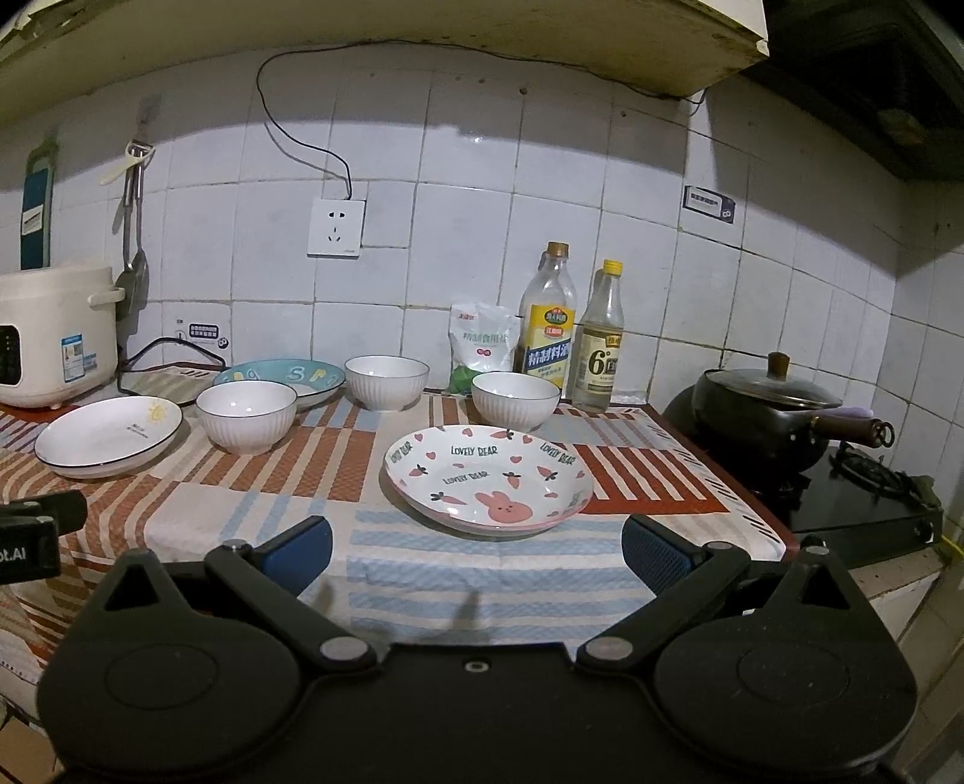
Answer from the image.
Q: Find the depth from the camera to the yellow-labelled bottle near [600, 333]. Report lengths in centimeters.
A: 67.8cm.
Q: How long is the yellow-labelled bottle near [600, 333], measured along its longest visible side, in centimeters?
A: 24.8cm.
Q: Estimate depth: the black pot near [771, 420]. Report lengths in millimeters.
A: 541mm.
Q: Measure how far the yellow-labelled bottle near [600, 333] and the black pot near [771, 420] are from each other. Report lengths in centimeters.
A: 29.7cm.
